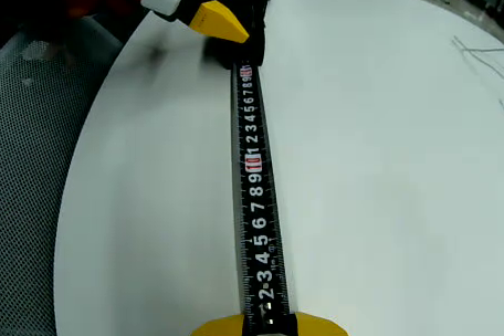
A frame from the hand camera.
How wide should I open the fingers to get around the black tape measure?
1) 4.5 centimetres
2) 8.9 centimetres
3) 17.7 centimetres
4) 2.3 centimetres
4
